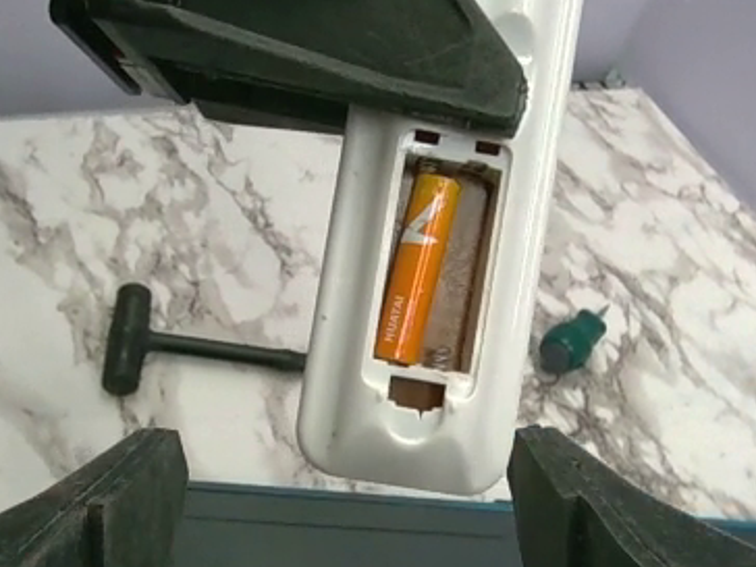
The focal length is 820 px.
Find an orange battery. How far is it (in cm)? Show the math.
Pixel: (418, 262)
Endpoints: (393, 363), (439, 175)
Size in the image = sqrt((439 - 393)**2 + (363 - 175)**2) = 194 px
Real size ~ 4.2 cm
Depth = focal length * real size / size in the image = 820 * 4.2 / 194 = 17.8 cm
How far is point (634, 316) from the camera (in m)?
0.64
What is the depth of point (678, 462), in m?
0.56
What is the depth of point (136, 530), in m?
0.12
